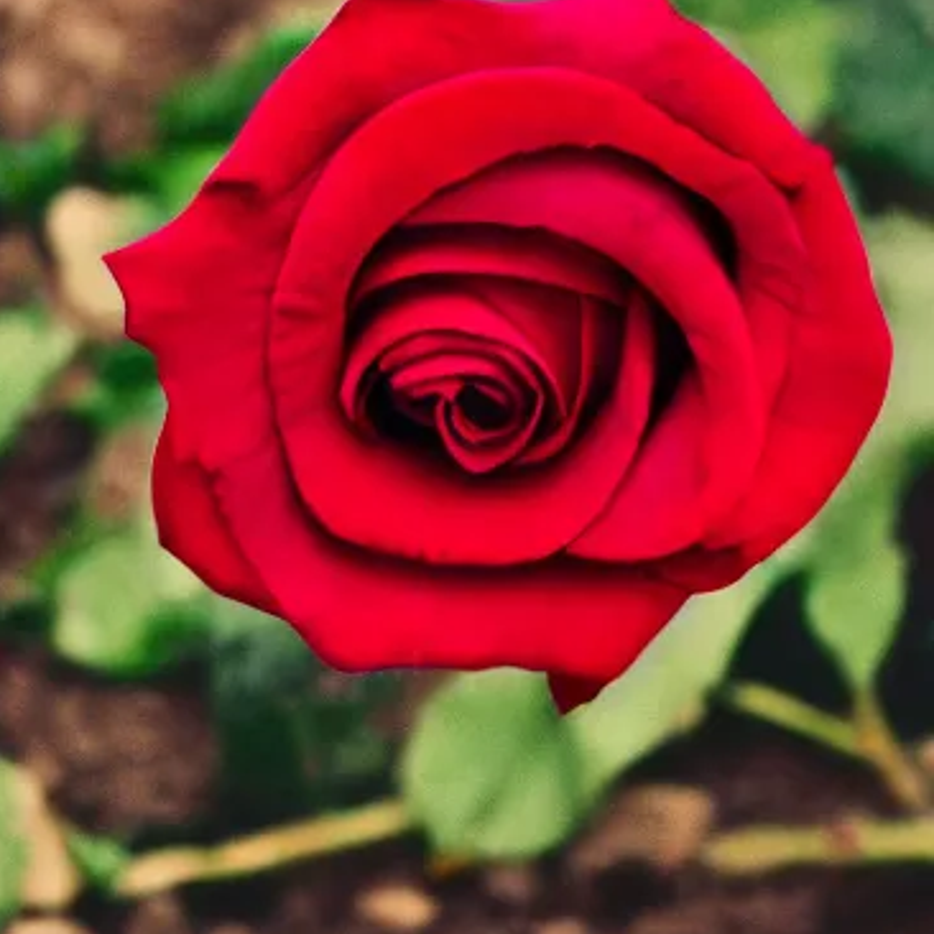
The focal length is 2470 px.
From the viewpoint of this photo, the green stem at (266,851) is 40.4 centimeters away.
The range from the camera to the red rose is 27.5 centimeters.
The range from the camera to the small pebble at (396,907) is 40.3 centimeters.
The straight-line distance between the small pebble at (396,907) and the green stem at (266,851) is 2.3 centimeters.
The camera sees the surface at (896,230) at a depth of 37.8 centimeters.
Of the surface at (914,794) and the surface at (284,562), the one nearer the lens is the surface at (284,562).
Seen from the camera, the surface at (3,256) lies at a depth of 46.0 centimeters.
